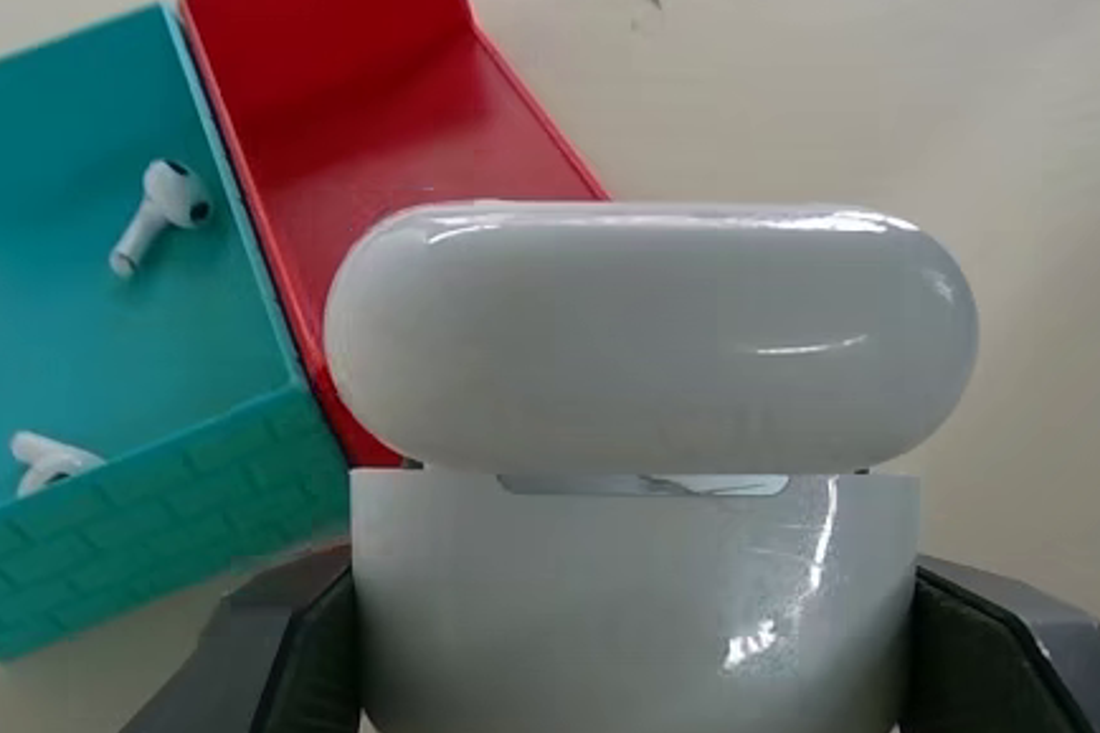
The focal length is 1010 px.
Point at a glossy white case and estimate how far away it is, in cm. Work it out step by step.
Position in the image: (632, 594)
Edges: (364, 632), (906, 638)
Size in pixels = sqrt((906 - 364)^2 + (638 - 632)^2) = 542 px
Actual size ≈ 4.8 cm
Distance = focal length * actual size / size in pixels = 1010 * 4.8 / 542 = 8.9 cm
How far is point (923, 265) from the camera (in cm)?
7.9
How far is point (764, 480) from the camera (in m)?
0.08
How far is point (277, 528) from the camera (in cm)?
21.3
